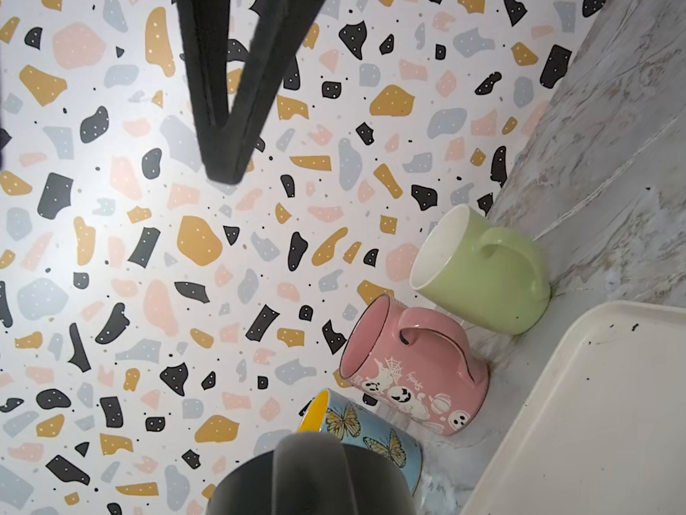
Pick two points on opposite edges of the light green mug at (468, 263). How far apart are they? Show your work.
Real span ~ 12.1 cm
Edges: (425, 242), (547, 304)
Span in the image = sqrt((547 - 425)**2 + (304 - 242)**2) = 137 px
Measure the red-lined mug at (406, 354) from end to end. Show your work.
Real span ~ 13.8 cm
Edges: (355, 326), (484, 397)
Span in the image = sqrt((484 - 355)**2 + (397 - 326)**2) = 147 px
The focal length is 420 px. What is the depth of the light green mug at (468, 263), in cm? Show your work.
Distance = focal length * real span / span in the image = 420 * 12.1 / 137 = 37.1 cm
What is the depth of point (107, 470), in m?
0.590
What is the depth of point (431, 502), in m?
0.378
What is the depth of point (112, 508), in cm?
59.7
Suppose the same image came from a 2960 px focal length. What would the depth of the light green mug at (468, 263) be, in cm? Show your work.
Distance = focal length * real span / span in the image = 2960 * 12.1 / 137 = 261.4 cm
